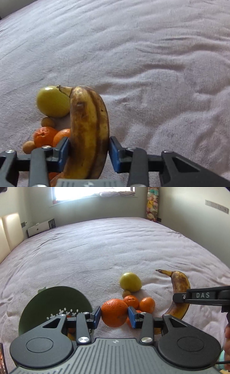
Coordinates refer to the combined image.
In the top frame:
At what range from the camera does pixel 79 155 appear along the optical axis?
11.9 cm

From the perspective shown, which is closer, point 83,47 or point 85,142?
point 85,142

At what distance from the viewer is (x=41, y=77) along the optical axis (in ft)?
1.304

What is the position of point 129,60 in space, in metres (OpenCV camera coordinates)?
(0.032, -0.069, 0.351)

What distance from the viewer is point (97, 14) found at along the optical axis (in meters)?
0.582

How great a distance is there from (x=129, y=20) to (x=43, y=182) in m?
0.505

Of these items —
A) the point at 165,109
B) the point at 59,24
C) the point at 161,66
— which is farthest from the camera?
the point at 59,24

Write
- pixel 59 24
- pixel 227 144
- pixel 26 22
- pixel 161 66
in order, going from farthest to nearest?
pixel 26 22, pixel 59 24, pixel 161 66, pixel 227 144

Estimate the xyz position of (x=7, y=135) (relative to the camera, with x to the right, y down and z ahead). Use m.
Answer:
(-0.224, 0.090, 0.297)

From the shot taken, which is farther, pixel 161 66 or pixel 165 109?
pixel 161 66

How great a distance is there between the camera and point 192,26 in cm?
40.3

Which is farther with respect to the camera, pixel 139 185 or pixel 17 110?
pixel 17 110

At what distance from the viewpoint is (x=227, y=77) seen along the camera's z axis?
0.274m

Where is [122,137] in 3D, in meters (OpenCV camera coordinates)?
(0.011, 0.066, 0.250)

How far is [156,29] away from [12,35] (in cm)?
73.7

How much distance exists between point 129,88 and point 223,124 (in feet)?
0.578

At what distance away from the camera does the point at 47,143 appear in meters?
0.237

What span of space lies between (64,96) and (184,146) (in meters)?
0.213

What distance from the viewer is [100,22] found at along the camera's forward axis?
52.1cm

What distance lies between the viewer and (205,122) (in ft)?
0.755

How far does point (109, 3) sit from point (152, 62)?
446 millimetres

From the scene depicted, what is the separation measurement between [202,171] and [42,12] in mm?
1026

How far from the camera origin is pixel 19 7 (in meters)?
1.704
